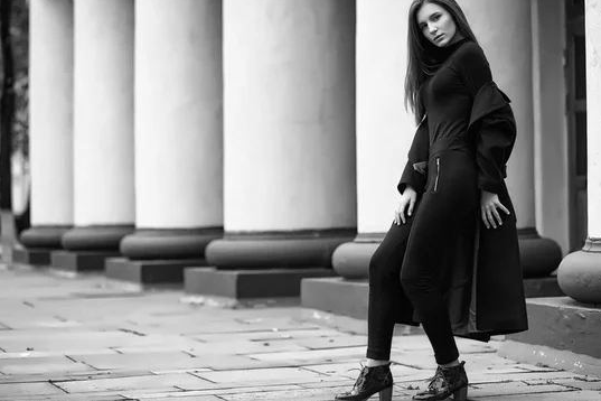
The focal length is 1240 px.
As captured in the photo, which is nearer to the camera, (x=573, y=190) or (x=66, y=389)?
(x=66, y=389)

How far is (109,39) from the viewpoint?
59.4 ft

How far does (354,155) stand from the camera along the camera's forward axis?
12385 mm

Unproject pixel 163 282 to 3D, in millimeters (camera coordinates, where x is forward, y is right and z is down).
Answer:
(14789, -1626, 980)

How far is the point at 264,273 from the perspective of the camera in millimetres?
12116

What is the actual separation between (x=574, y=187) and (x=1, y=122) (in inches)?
657

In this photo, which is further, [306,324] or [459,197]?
[306,324]

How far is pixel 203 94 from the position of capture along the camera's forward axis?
14836 mm

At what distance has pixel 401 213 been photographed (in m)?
5.81

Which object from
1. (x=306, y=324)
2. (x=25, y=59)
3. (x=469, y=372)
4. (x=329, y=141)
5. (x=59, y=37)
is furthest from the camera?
(x=25, y=59)

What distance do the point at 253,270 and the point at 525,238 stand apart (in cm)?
366

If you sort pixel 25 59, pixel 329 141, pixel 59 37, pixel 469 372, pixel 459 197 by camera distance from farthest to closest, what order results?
pixel 25 59 → pixel 59 37 → pixel 329 141 → pixel 469 372 → pixel 459 197

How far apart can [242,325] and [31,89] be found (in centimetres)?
1191

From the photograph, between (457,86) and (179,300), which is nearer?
(457,86)

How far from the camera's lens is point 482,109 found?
564cm

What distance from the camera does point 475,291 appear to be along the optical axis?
5.66 metres

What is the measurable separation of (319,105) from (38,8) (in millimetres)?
10232

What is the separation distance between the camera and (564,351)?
279 inches

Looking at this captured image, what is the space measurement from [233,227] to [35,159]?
9.53 meters

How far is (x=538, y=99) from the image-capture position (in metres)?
11.6

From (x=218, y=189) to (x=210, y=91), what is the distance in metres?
1.19

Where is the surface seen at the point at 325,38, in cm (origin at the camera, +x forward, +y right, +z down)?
(1226, 24, -160)

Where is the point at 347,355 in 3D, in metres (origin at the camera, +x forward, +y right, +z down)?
(8.07, 0.31, 1.01)
